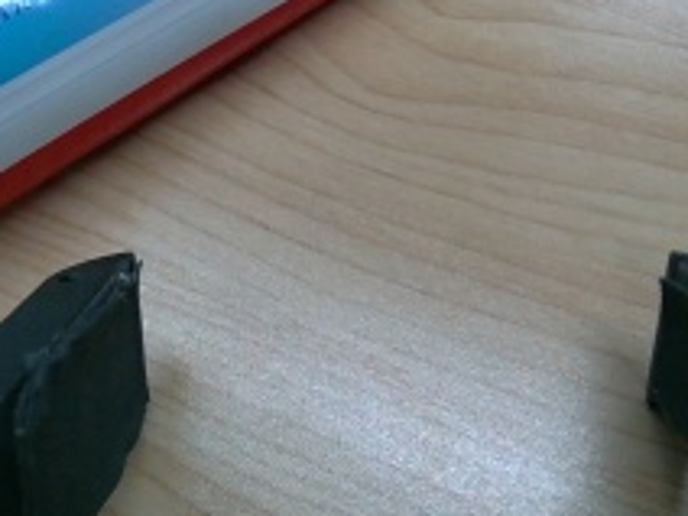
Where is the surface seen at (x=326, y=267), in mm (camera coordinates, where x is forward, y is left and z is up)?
(117, 3, -2)

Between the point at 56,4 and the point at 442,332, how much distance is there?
0.08 m

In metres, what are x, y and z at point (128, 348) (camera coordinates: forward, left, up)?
(0.082, 0.025, -0.011)

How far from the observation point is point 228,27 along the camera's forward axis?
12.1cm

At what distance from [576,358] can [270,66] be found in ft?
0.26

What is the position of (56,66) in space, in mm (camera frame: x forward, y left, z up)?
(104, 43, 28)

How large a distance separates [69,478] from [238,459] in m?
0.04

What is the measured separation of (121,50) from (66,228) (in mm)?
32

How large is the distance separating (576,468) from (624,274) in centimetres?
3.4

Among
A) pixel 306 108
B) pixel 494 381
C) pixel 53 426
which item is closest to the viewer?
pixel 53 426

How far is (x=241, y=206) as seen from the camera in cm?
12.2

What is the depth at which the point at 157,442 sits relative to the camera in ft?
0.34

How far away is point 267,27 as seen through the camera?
129mm

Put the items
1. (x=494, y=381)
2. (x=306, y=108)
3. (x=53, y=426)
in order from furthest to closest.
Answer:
(x=306, y=108)
(x=494, y=381)
(x=53, y=426)

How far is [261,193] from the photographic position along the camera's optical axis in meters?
0.12

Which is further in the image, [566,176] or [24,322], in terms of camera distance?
[566,176]

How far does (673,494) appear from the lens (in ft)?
0.33

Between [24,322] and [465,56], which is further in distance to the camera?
[465,56]

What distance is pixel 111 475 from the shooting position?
78mm

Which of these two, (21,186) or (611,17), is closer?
(21,186)

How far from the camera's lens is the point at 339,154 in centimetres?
12.7

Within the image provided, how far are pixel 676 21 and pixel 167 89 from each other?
0.10m

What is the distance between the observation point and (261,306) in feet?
0.37
